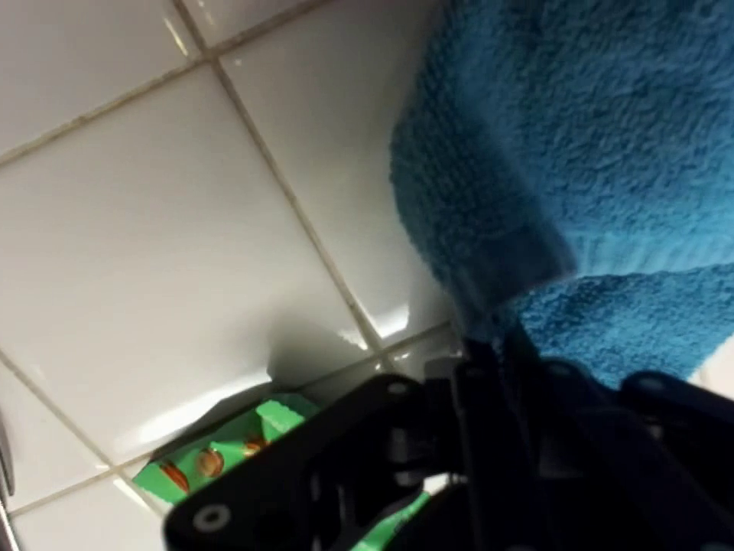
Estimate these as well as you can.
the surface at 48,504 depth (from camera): 221 millimetres.
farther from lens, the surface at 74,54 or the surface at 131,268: The surface at 131,268.
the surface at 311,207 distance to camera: 175 millimetres.
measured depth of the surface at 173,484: 207 millimetres.
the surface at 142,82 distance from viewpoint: 154 millimetres.
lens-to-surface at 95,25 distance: 147 millimetres.
